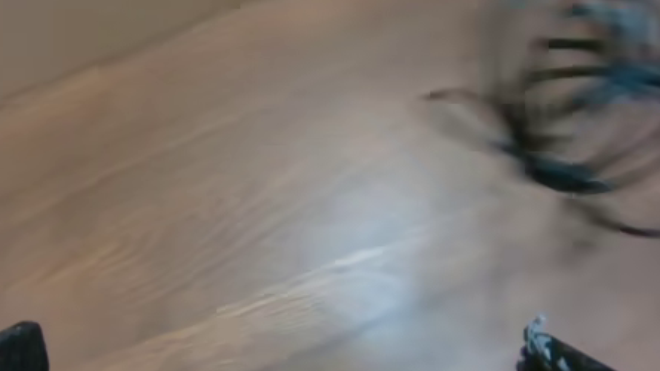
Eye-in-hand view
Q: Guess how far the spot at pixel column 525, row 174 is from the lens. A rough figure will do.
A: 22 inches
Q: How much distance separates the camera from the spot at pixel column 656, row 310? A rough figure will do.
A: 20 inches
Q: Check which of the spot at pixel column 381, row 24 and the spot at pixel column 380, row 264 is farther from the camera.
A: The spot at pixel column 381, row 24
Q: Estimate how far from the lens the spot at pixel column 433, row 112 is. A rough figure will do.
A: 23 inches
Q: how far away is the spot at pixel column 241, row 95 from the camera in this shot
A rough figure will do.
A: 24 inches
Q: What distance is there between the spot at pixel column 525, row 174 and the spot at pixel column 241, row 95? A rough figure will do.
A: 14 inches
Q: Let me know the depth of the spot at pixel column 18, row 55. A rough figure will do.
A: 23 inches
